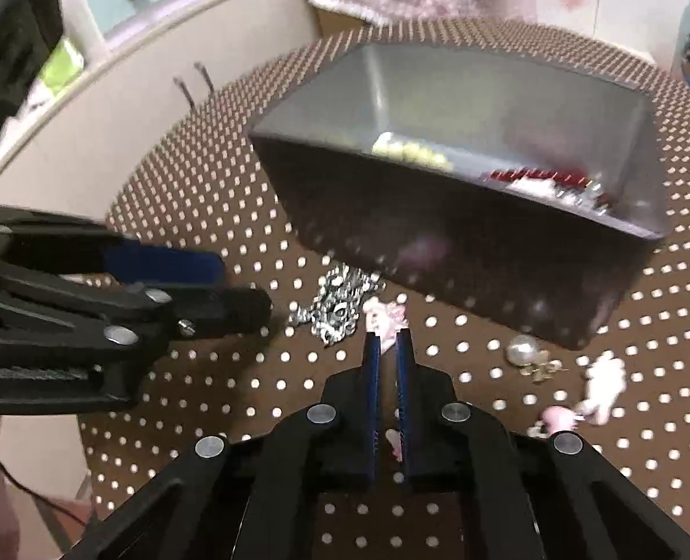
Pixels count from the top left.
* **which nearer the surface at <582, 424> or the surface at <234, 162>:** The surface at <582, 424>.
* **depth difference (the surface at <529, 128> farther than the surface at <579, 444>):** 9 cm.
* **camera-nearest of the surface at <219, 94> and the surface at <566, 119>:** The surface at <566, 119>.
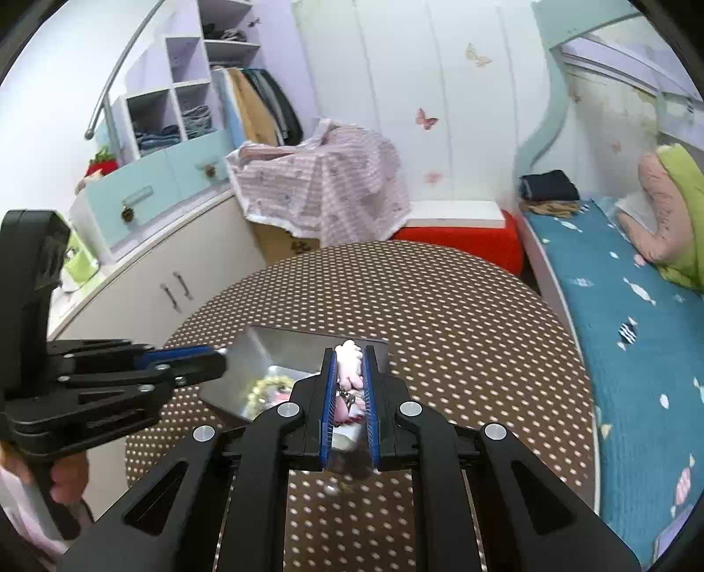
* **which nearer the surface at <201, 403> or the surface at <394, 229>:** The surface at <201, 403>.
* **depth difference (the surface at <350, 217> farther than the surface at <409, 426>):** 93 cm.
* **camera-nearest of the surface at <332, 274> and the surface at <276, 482>:** The surface at <276, 482>.
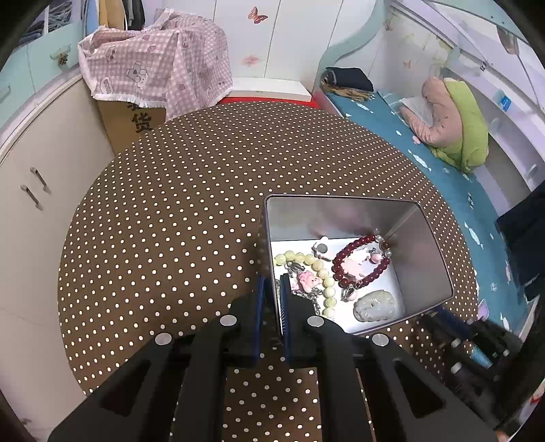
* **which nearer the surface at <406, 121> or the surface at <367, 240>:** The surface at <367, 240>.
* **depth difference (the surface at <119, 165> farther than the surface at <333, 229>):** 4 cm.
* **camera-nearest of the surface at <112, 307> and the surface at <327, 177>:** The surface at <112, 307>.
